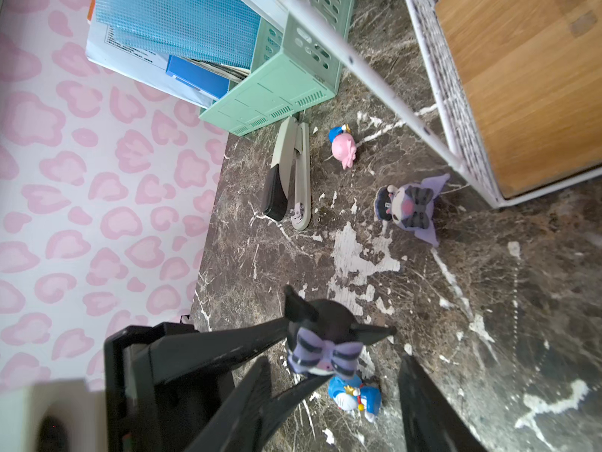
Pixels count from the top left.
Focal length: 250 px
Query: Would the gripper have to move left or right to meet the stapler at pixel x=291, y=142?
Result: Confirmed: left.
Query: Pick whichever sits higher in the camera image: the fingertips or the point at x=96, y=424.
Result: In the camera image, the fingertips appear higher than the point at x=96, y=424.
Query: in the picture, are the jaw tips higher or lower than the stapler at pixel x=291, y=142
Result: The jaw tips are lower in the picture.
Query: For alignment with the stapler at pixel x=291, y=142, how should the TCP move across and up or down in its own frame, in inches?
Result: Shift 2.4 inches left and 1.1 inches up.
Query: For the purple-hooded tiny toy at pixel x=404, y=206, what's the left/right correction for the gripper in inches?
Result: Approximately 2.2 inches right.
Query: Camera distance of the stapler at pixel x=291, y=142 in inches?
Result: Roughly 13.9 inches.
